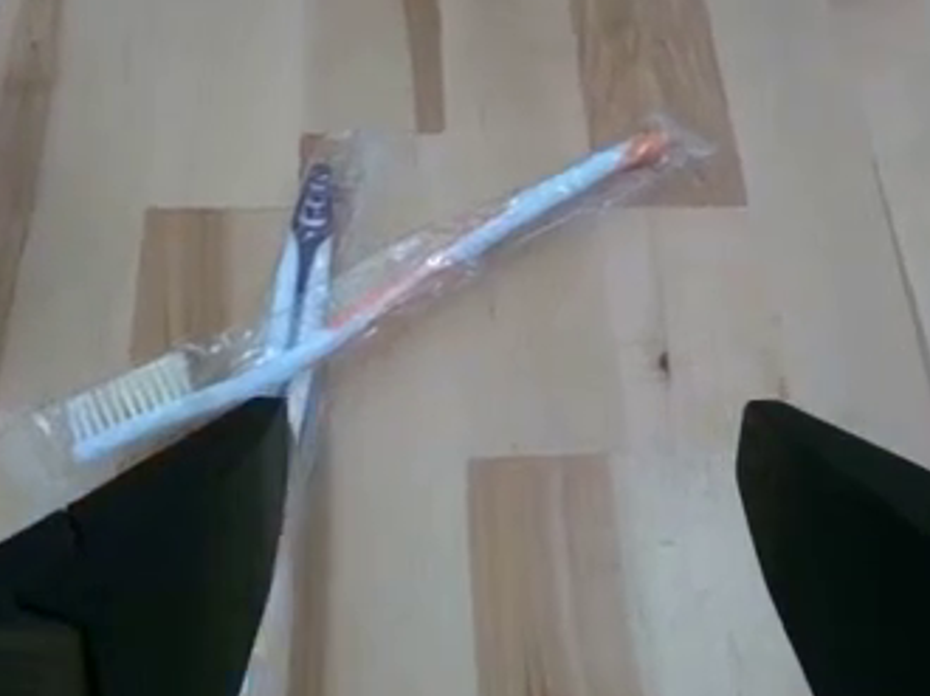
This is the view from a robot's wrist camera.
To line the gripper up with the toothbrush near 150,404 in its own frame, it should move 7.6 cm to the left and 4.7 cm down.
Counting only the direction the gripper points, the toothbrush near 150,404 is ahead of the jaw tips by 9.5 cm.
